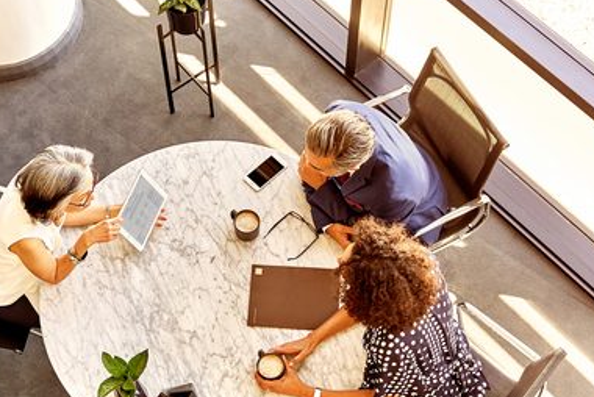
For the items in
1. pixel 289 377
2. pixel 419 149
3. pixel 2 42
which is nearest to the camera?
pixel 289 377

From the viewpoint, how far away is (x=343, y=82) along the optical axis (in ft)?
17.3

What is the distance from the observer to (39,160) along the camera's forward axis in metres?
3.54

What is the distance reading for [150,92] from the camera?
519 cm

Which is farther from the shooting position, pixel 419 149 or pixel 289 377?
pixel 419 149

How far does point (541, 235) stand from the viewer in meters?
4.76

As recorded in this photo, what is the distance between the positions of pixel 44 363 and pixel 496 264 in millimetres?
2010

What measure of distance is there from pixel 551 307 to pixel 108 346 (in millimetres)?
2010

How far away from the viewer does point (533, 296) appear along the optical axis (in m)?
4.64

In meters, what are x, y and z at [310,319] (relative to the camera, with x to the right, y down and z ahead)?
(0.04, 0.42, 3.64)

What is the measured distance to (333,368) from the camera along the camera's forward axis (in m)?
3.55

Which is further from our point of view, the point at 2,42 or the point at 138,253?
the point at 2,42

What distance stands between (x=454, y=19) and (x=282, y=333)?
1.71 metres

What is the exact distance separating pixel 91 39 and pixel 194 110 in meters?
0.70

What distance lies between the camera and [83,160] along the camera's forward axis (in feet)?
11.9

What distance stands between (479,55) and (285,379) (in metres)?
1.83

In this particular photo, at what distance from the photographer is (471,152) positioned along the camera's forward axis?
4.01 meters

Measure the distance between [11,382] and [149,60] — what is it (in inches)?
70.8

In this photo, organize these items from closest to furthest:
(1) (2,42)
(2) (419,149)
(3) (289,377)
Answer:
1. (3) (289,377)
2. (2) (419,149)
3. (1) (2,42)

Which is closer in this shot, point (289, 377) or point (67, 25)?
point (289, 377)

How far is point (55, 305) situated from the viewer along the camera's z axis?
3679 mm

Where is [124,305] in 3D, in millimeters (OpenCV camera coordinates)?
(-606, 376, 3675)

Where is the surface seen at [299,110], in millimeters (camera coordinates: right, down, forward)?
(8, -425, 5157)
